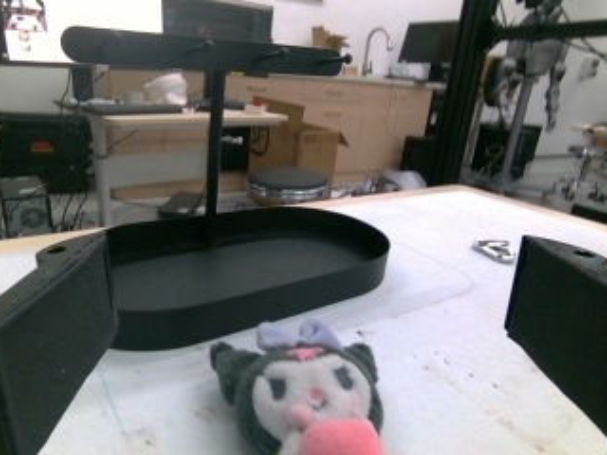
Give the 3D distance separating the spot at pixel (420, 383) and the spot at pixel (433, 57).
approximately 3.58 m

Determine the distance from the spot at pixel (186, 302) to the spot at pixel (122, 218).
approximately 2.07 m

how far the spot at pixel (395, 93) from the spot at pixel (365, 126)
approximately 0.37 m

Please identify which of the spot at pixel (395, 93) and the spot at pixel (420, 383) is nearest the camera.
the spot at pixel (420, 383)

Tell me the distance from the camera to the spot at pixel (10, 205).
approximately 1.38 m

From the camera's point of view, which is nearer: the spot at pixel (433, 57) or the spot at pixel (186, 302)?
the spot at pixel (186, 302)

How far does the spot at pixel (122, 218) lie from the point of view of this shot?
approximately 2.17 m

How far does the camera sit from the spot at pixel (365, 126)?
approximately 3.26 m

